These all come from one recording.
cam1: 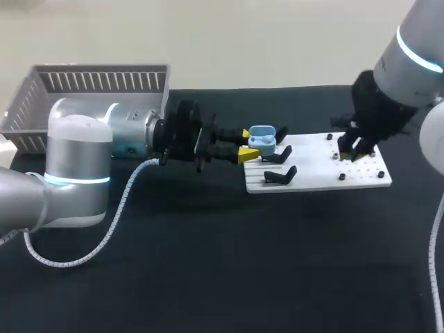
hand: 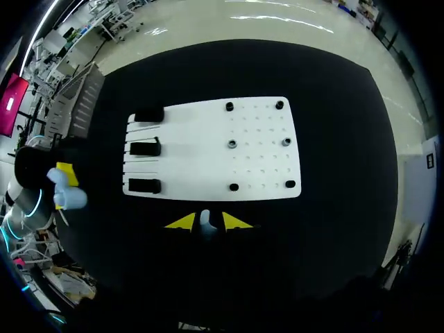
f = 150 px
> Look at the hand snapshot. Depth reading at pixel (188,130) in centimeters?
~22.6 centimeters
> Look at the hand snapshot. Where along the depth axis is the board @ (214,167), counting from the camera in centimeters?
~21.1 centimeters
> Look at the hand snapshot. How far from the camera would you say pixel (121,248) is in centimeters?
~21.8 centimeters
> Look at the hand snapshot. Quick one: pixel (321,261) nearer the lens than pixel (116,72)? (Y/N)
Y
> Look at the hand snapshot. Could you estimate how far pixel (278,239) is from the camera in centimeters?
~18.1 centimeters
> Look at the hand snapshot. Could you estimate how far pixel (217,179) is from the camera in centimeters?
~20.8 centimeters
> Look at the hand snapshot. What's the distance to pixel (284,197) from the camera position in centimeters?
~18.8 centimeters
